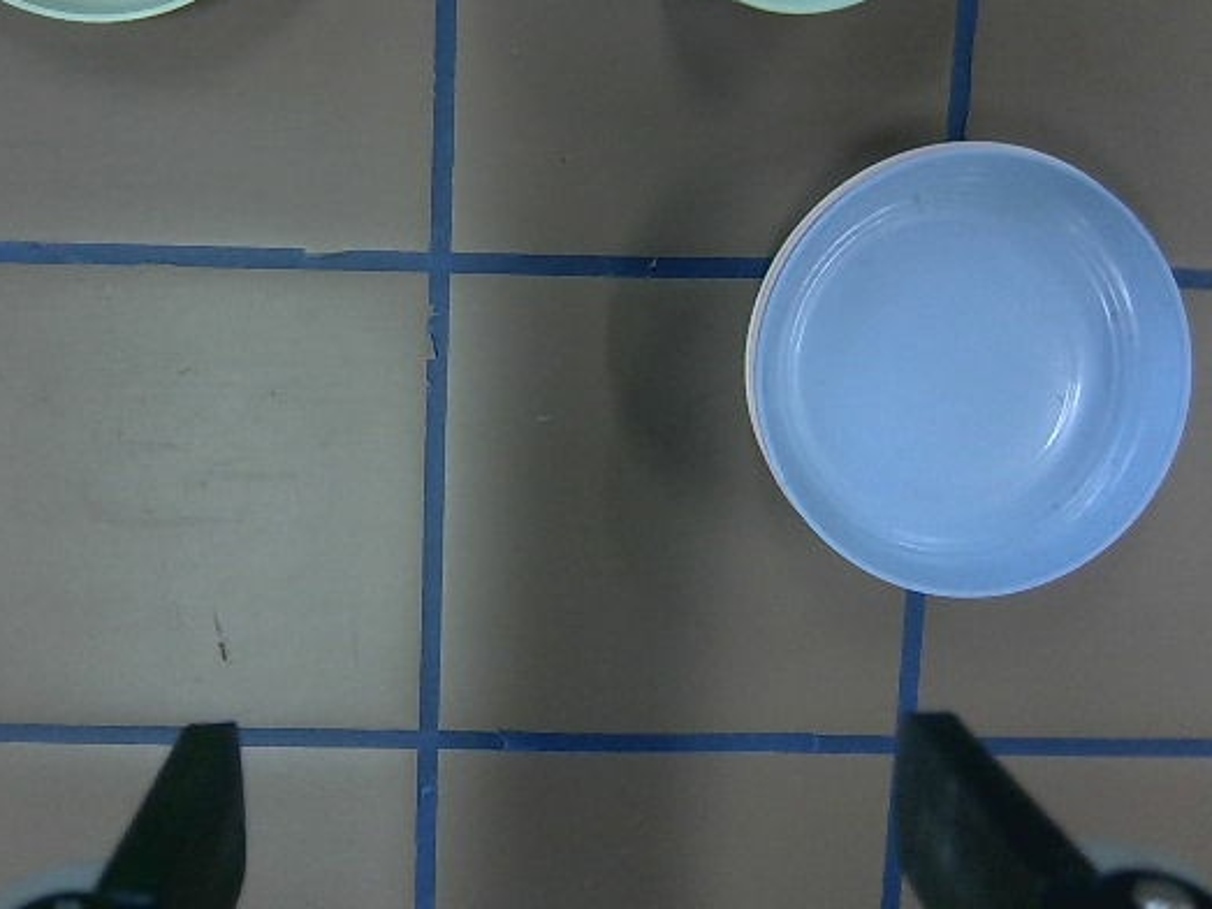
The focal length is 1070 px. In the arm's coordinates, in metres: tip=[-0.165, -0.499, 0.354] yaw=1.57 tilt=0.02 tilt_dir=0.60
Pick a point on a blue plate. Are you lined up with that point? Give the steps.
Blue plate: at (969, 339)
Going straight down, the gripper lands at: (497, 384)
Gap right in the picture ≈ 0.226 m
Gap up in the picture ≈ 0.020 m
Picture right, in the arm's axes = (cos(yaw), sin(yaw)) = (cos(1.57), sin(1.57)) = (0.001, 1.000)
Picture up, in the arm's axes = (-sin(yaw), cos(yaw)) = (-1.000, 0.001)
Move = gap right · picture right + gap up · picture up = 0.226 · (0.001, 1.000) + 0.020 · (-1.000, 0.001) = (-0.020, 0.226) m
Goal = tip + move = (-0.165, -0.499) + (-0.020, 0.226) = (-0.185, -0.273) m
Distance to move = √((-0.020)² + 0.226²) = 0.227 m
Lined up (within 0.02 m)? 0.227 ≥ 0.02, so no
